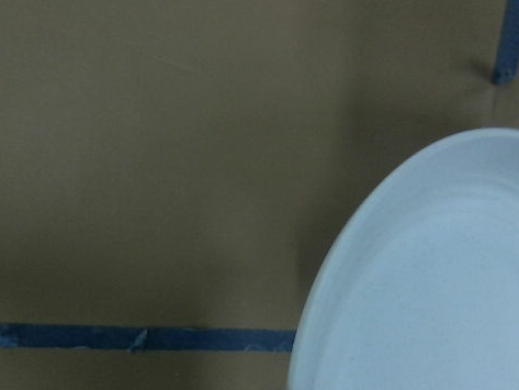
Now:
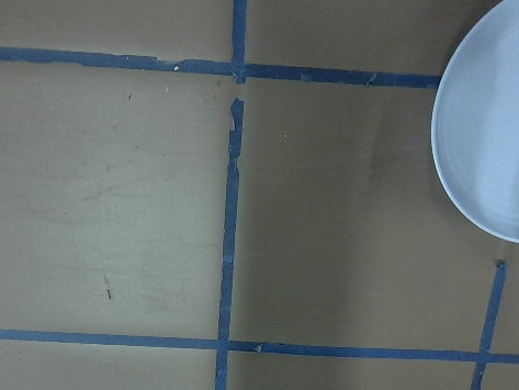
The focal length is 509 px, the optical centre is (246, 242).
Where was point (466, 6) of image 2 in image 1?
[308, 211]
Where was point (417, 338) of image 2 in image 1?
out of view
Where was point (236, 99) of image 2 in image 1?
out of view
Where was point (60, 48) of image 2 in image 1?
out of view
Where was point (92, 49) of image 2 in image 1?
out of view
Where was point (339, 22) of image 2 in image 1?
[66, 242]
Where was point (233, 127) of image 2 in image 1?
out of view
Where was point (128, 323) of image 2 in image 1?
out of view
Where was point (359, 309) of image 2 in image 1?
out of view
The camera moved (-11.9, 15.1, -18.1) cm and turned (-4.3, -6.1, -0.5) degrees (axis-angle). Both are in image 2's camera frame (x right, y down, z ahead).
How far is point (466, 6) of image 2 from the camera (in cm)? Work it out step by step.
Same point in image 1: (308, 211)
Lens distortion: small
With the camera's turn undone = (308, 211) rotated by (4.3, 6.1, 0.5) degrees = (365, 172)
Disparity in y = 172 − 6 = 166 px
Pixels from centre = 172 − 242 = -70 px
Depth = (focal length × move down − pixels from centre × move ahead) ÷ disparity = (509 × 15.1 − (-70) × (-18.1)) ÷ 166 = (7685.9 − 1267) ÷ 166 = 6418.9 ÷ 166 = 38.7 cm
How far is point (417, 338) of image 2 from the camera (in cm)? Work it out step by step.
Same point in image 1: out of view, so can't triangulate
Depth by eye ≈ 46.5 cm
